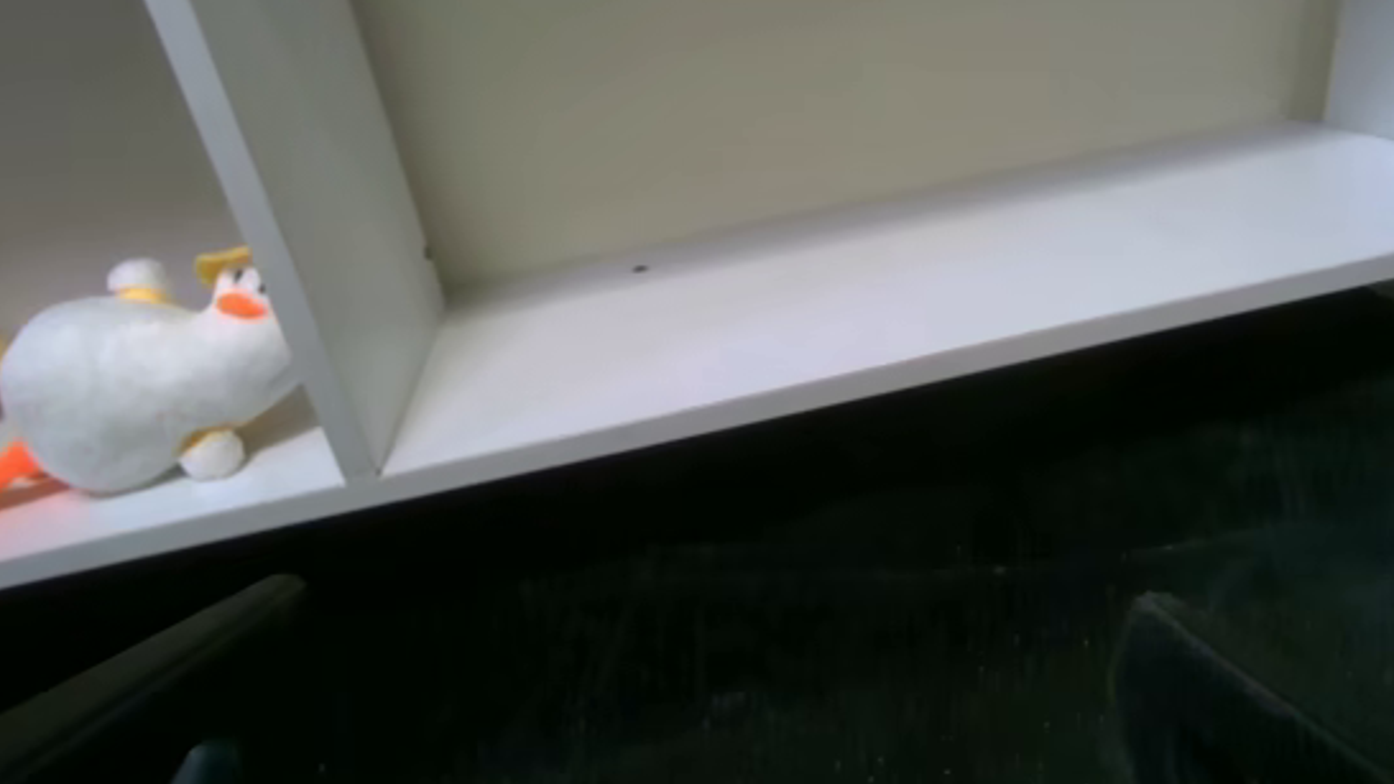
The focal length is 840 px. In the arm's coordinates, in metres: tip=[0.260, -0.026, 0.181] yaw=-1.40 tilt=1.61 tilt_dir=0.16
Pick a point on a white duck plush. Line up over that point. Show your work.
White duck plush: pixel (136, 374)
Going straight down, the gripper lands: below the picture
Error right in the picture ≈ -0.230 m
Error up in the picture ≈ 0.194 m
Picture right, in the arm's axes = (cos(yaw), sin(yaw)) = (cos(-1.40), sin(-1.40)) = (0.170, -0.985)
Picture up, in the arm's axes = (-sin(yaw), cos(yaw)) = (0.985, 0.170)
Move = error right × picture right + error up × picture up = -0.230 × (0.170, -0.985) + 0.194 × (0.985, 0.170) = (0.152, 0.260) m
Target = tip + move = (0.260, -0.026) + (0.152, 0.260) = (0.412, 0.234) m
Length of the move = √(0.152² + 0.260²) = 0.301 m
Lined up before the move (within 0.02 m)? 0.301 ≥ 0.02, so no
